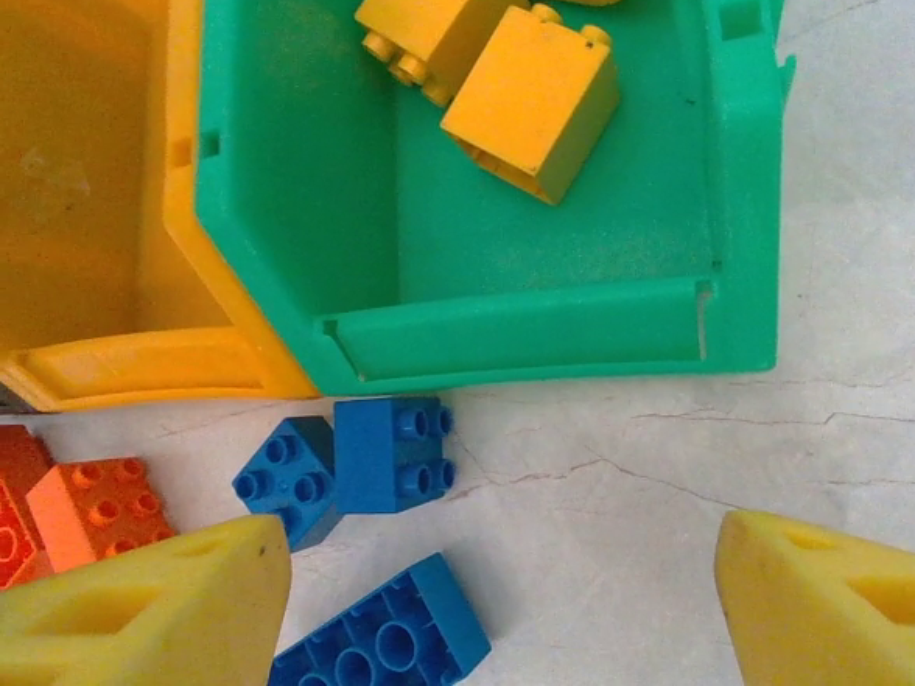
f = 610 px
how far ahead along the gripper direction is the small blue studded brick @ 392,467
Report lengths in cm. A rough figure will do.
6 cm

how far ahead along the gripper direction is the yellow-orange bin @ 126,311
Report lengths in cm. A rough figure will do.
15 cm

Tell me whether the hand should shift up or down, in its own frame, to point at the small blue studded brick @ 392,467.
down

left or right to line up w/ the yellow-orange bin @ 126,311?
left

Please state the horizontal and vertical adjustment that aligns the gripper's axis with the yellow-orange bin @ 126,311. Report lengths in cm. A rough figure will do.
15 cm to the left; 3 cm down

